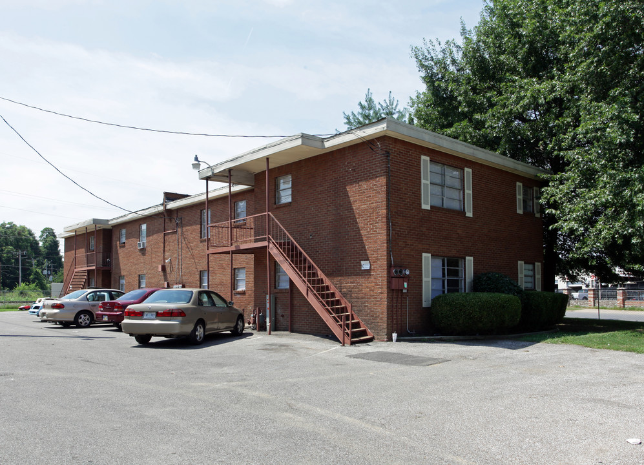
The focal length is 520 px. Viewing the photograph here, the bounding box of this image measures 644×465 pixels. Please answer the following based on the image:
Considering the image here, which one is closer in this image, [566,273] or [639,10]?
[639,10]

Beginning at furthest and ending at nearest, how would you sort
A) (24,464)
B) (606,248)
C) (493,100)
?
(493,100), (606,248), (24,464)

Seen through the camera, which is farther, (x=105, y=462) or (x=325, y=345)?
(x=325, y=345)

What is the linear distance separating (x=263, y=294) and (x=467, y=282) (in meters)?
6.77

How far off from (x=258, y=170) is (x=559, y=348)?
436 inches

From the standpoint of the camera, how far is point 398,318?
13.8 m

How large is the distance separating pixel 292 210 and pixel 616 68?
34.6 ft

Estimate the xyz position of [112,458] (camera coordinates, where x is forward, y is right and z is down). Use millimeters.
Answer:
(4715, -1890, 2038)

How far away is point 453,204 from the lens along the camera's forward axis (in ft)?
53.2

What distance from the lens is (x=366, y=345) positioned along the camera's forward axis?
505 inches

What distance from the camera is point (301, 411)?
6.57m

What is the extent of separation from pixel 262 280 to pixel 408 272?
5.93 metres

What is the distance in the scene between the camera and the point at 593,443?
5.29m

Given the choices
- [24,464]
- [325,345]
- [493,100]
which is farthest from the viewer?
[493,100]

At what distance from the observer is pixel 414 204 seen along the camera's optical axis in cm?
1459

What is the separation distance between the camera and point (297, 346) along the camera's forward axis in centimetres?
1295

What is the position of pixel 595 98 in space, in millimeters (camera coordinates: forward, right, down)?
(16156, 8474, -4147)

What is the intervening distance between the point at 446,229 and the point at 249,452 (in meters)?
11.7

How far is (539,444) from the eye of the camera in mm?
5238

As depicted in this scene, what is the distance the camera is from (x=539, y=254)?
19.9m

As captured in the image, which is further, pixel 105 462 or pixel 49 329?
pixel 49 329

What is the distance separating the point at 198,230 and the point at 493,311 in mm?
14242

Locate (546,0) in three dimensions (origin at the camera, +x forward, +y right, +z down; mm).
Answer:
(19625, 8424, -8727)
